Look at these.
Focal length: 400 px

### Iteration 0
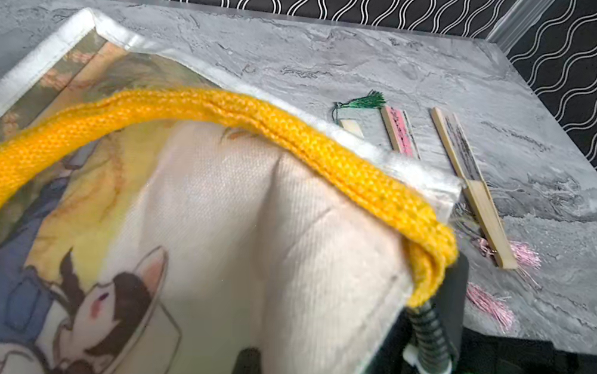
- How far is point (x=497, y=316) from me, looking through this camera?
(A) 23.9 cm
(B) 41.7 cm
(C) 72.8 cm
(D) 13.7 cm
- B
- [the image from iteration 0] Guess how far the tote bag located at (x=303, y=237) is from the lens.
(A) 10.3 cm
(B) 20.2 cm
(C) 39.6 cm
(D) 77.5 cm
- A

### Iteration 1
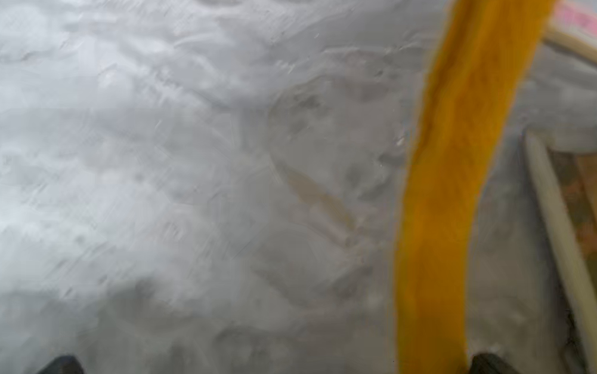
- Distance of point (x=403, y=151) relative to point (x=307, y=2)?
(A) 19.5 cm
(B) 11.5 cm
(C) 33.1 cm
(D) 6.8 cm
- B
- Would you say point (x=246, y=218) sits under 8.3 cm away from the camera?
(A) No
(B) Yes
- A
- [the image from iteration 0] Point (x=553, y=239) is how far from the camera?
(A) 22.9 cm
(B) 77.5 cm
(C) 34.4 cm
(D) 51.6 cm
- D
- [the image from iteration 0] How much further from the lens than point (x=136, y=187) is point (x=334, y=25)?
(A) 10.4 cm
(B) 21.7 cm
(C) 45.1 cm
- C
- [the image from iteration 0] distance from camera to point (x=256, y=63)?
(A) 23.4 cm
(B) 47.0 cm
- B
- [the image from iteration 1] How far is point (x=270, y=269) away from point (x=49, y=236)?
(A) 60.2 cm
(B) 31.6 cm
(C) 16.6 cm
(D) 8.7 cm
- D
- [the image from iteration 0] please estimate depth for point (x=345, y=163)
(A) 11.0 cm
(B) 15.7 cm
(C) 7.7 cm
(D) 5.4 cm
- A
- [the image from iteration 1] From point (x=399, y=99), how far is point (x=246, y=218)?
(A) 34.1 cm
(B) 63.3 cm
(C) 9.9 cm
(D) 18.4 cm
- C
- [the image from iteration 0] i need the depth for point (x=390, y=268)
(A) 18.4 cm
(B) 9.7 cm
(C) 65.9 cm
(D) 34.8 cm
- B
